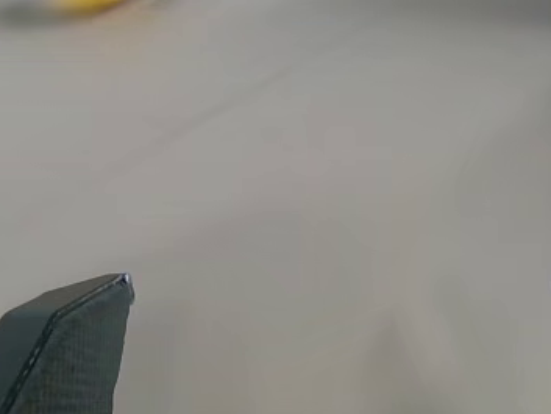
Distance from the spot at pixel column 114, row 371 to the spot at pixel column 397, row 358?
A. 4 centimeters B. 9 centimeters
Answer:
B.
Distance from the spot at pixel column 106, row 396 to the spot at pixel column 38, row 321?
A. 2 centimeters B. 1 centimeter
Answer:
A.
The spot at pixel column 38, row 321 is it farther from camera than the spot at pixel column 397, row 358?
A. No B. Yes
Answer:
A.
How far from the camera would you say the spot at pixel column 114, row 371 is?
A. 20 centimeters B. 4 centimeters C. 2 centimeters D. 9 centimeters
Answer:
D.
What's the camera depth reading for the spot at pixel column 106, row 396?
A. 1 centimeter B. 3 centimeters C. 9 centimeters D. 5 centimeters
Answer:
C.
